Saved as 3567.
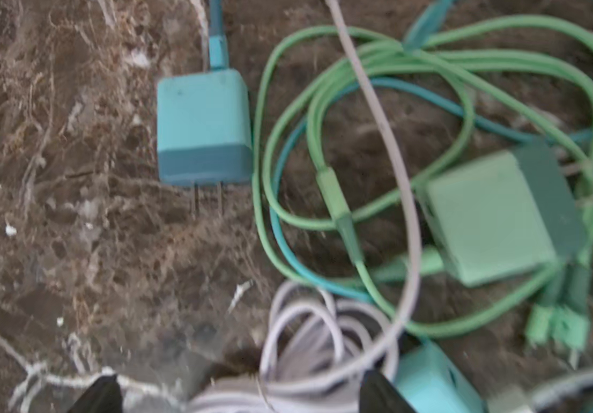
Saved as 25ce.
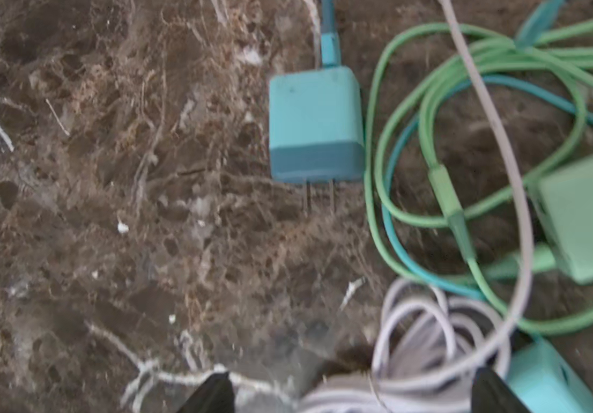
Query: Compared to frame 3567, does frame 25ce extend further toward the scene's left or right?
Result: Left.
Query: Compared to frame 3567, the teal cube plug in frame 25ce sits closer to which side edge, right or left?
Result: Right.
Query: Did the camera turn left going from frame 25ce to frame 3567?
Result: No.
